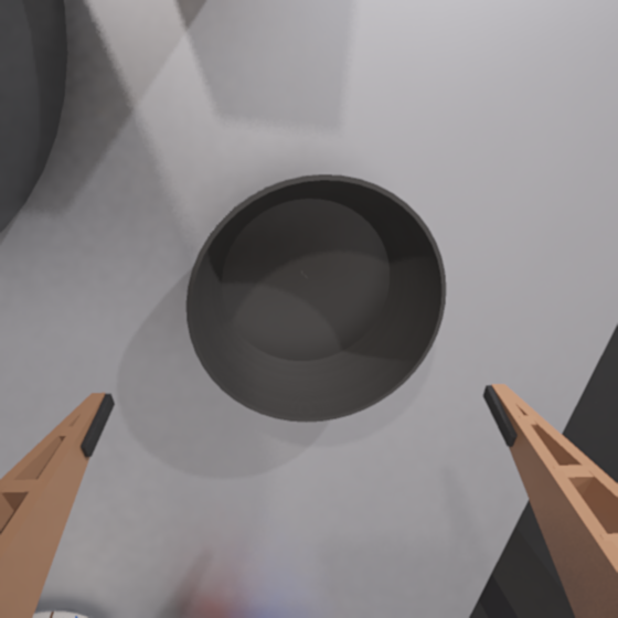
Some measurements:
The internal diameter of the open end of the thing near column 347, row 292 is 9.9 centimeters.
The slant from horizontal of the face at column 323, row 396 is 75 deg.
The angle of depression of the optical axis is 66 deg.
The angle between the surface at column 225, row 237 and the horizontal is 67 deg.
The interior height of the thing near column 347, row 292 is 3.2 centimeters.
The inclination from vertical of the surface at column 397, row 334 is 21 deg.
